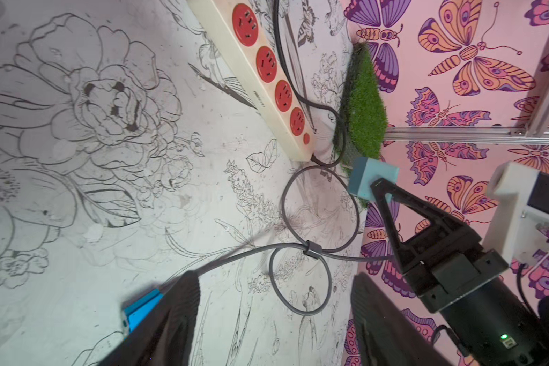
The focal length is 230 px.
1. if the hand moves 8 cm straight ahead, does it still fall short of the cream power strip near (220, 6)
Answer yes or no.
Yes.
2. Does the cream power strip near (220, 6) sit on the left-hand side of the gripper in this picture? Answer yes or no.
Yes.
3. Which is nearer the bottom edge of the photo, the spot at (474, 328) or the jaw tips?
The spot at (474, 328).
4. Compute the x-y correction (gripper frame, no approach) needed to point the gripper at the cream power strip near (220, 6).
Left 5.1 cm and up 10.3 cm.
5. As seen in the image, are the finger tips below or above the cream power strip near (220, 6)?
Below.
